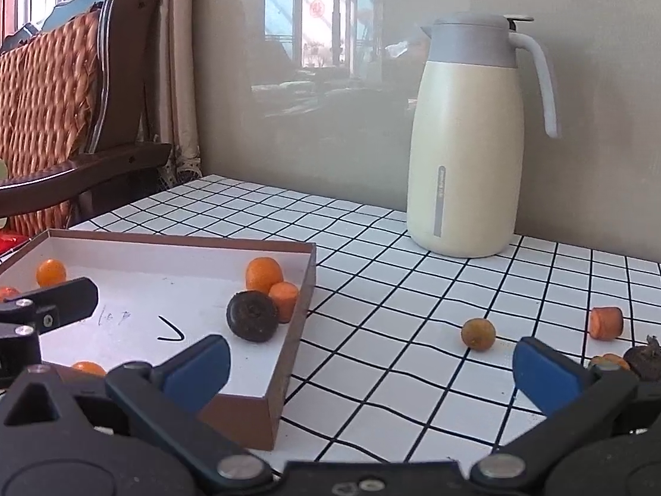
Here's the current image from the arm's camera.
How wide do my fingers need to spread to hold the dark purple round fruit seen at x=253, y=313?
(1) 0.9 inches (2) 1.7 inches
2
What's the range from the camera to the small round orange fruit seen at x=263, y=273?
(1) 8.7 inches (2) 15.3 inches (3) 27.2 inches
2
For this image, determine the depth of the dark purple round fruit seen at x=253, y=313.
(1) 13.5 inches (2) 6.6 inches
1
